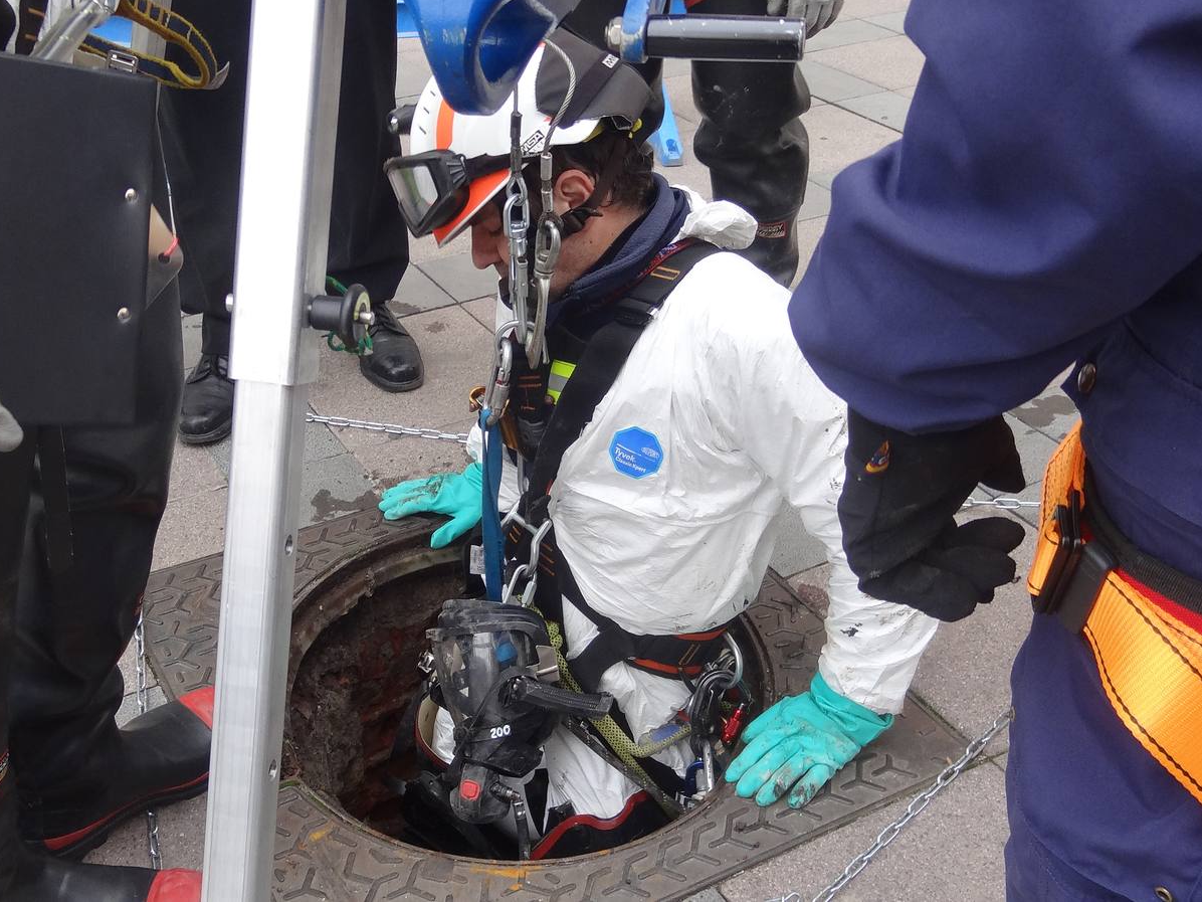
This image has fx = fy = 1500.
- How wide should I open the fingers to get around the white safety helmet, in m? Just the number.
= 0.2
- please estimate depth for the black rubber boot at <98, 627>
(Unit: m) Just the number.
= 1.7
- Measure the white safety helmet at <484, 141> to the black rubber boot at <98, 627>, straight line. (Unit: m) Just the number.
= 0.7
